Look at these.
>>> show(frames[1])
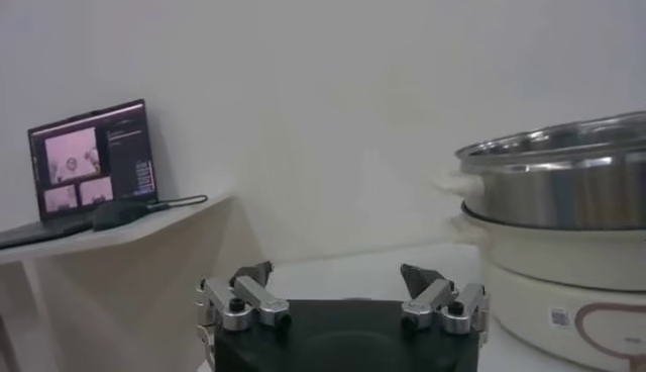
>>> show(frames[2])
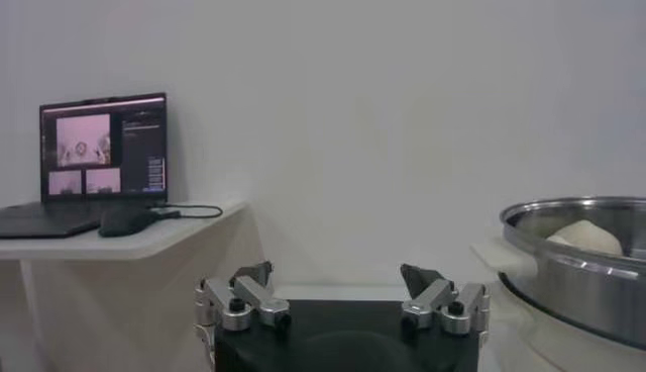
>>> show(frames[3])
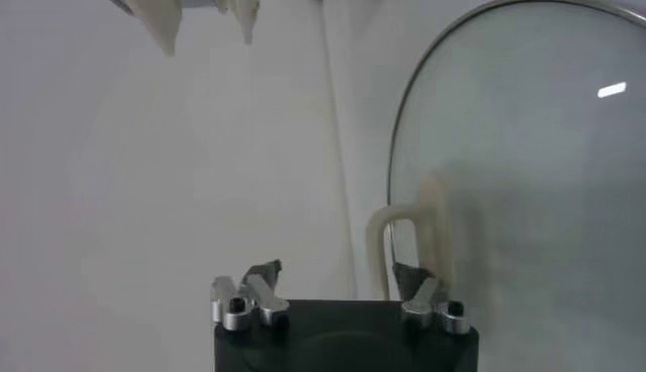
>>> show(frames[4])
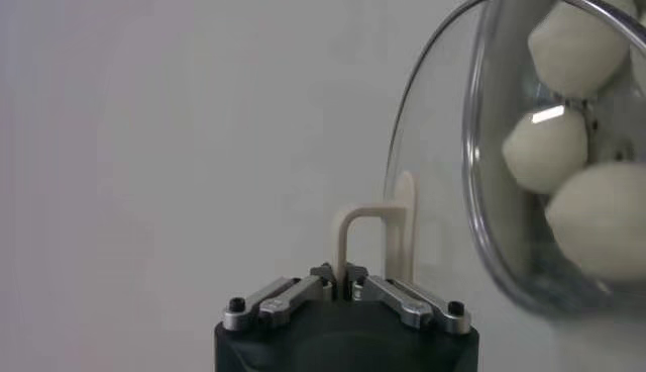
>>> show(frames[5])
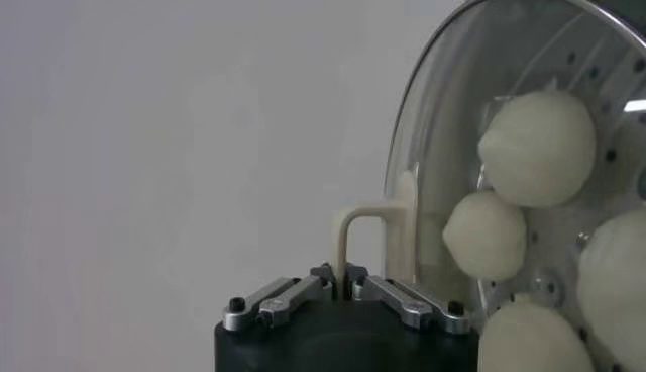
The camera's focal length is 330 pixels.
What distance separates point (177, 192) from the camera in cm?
I'd say 51.8 cm.

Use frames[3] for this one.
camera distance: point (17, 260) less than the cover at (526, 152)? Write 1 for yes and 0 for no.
0

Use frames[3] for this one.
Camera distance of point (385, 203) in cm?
Point (385, 203) sits about 37.2 cm away.

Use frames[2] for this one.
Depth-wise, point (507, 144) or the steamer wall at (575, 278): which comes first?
the steamer wall at (575, 278)

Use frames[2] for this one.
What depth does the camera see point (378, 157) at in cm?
Looks like 71.0 cm.

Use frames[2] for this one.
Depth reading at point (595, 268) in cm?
Somewhere near 28.4 cm.

